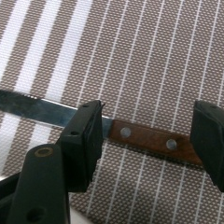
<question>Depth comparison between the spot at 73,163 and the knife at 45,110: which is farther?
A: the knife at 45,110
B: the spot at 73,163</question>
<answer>A</answer>
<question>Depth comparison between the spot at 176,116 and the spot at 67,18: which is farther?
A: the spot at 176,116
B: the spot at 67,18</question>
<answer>B</answer>
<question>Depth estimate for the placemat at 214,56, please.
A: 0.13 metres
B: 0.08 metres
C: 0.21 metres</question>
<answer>A</answer>
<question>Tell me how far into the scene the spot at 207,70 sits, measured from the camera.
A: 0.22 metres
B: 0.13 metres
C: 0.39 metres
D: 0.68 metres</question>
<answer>B</answer>
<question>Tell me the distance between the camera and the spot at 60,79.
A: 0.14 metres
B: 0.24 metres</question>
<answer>A</answer>
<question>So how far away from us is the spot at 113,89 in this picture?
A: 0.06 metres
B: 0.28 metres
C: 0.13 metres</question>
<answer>C</answer>
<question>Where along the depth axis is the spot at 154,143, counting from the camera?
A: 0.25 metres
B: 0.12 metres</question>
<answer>B</answer>
